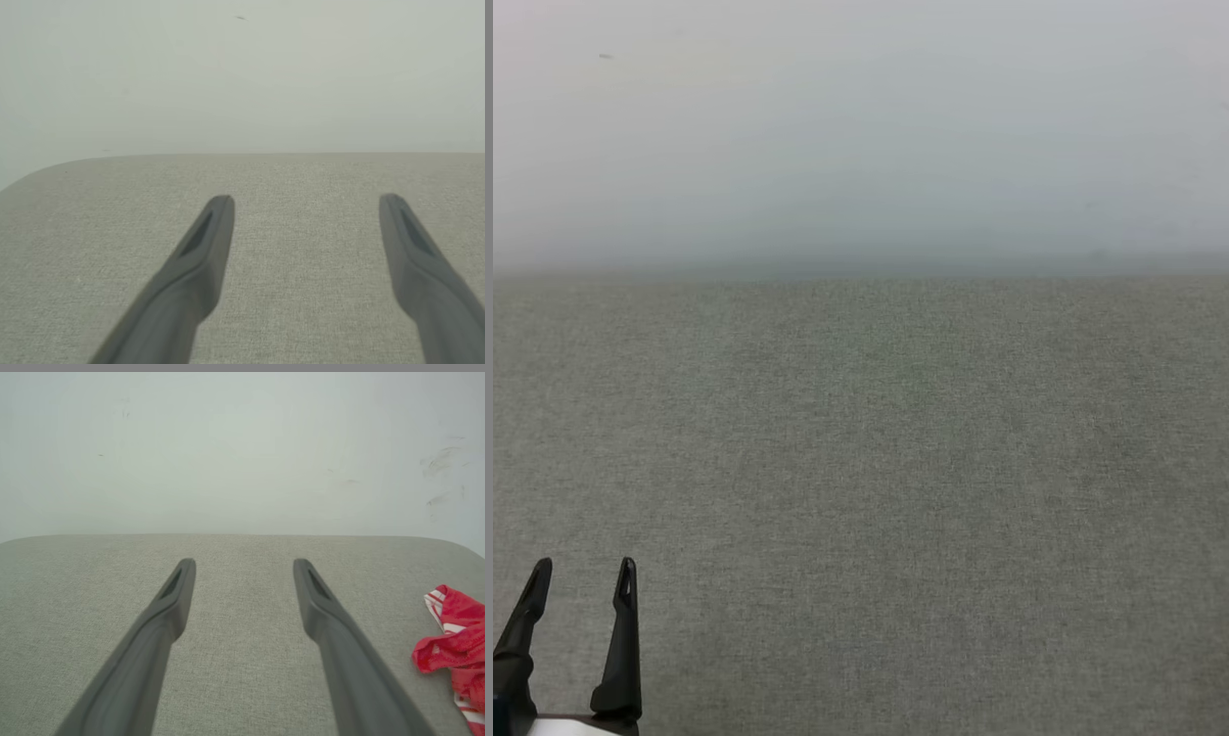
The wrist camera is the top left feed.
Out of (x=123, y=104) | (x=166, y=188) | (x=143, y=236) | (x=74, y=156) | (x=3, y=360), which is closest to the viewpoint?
(x=3, y=360)

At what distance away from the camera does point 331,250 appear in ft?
1.017

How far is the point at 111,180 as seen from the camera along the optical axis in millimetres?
486

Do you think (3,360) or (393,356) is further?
(3,360)

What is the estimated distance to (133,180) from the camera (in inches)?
18.78

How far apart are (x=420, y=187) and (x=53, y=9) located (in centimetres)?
63.1

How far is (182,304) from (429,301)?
0.049 metres

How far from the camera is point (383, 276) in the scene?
275 millimetres

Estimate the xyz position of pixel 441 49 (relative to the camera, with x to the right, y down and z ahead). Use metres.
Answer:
(0.325, -0.222, 0.559)

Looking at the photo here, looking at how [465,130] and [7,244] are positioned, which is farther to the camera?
[465,130]

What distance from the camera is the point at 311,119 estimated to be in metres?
0.661

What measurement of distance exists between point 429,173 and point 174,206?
0.954ft

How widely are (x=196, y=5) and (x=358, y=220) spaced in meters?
0.450

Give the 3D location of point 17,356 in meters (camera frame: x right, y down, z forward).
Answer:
(-0.143, 0.112, 0.267)

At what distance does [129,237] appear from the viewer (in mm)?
364

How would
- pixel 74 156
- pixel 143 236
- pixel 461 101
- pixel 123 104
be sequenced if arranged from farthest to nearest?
pixel 74 156 → pixel 123 104 → pixel 461 101 → pixel 143 236

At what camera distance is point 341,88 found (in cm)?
62.3

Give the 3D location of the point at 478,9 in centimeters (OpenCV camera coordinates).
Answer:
(36.7, -27.6, 52.0)

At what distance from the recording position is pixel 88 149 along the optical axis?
0.775 meters

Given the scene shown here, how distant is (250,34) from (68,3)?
0.292m

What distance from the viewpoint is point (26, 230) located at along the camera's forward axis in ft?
1.331

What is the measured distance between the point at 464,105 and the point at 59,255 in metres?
0.628
